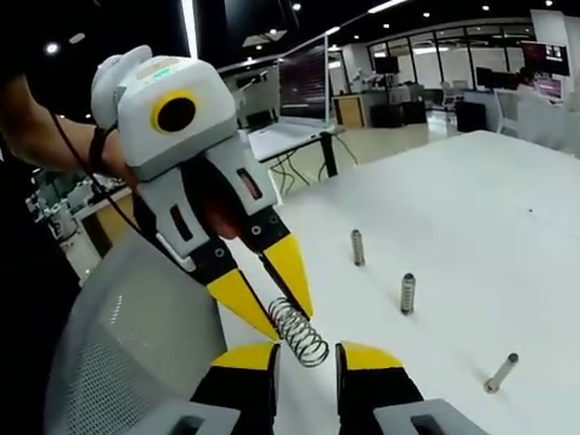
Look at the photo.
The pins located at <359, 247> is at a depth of 0.354 meters.
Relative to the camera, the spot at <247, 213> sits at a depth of 0.153 meters.
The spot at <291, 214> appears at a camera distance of 0.581 meters.
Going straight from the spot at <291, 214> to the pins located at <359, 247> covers 0.251 meters.
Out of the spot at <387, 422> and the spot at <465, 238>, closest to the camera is the spot at <387, 422>.
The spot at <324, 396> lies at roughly 0.208 meters from the camera.
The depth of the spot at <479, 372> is 0.169 meters.
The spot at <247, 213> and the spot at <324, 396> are 0.196 meters apart.
